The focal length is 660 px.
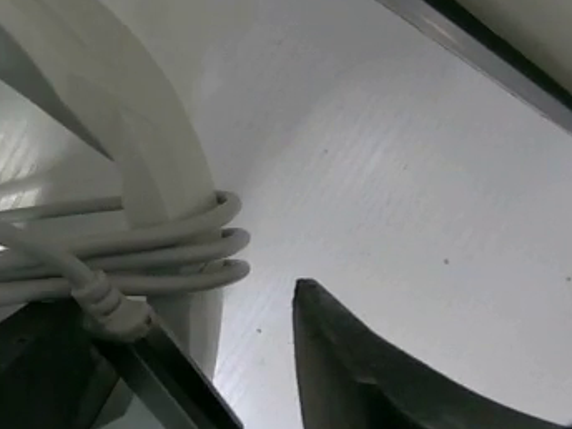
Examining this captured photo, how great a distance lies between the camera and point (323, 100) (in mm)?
202

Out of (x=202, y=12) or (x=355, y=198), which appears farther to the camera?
(x=355, y=198)

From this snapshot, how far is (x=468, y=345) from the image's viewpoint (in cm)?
24.8

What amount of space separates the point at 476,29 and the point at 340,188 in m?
0.065

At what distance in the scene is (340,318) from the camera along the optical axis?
115 millimetres

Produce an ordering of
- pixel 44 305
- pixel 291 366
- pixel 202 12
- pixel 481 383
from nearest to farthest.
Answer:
1. pixel 44 305
2. pixel 202 12
3. pixel 291 366
4. pixel 481 383

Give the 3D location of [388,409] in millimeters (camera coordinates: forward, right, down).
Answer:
(76, 11, 22)

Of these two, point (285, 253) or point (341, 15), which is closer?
point (341, 15)

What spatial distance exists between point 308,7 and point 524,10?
69 mm

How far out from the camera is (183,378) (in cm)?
11.9

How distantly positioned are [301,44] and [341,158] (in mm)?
39

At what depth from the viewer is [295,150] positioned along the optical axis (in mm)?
205

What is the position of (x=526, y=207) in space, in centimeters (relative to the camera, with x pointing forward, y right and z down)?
(23.4, 8.2, -0.3)

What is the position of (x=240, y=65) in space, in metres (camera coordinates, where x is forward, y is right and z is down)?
(0.192, -0.014, -0.044)

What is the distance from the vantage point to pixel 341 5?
0.639 ft

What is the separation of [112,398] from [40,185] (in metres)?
0.082

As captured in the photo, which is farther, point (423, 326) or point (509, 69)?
point (423, 326)

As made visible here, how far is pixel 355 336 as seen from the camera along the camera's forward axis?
0.106 metres

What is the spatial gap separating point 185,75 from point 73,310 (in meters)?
0.092

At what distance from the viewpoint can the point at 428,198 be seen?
22.3 cm

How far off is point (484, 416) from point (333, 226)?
146 mm

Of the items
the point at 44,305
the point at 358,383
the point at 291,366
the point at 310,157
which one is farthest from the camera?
the point at 291,366

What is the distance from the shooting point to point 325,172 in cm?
21.0
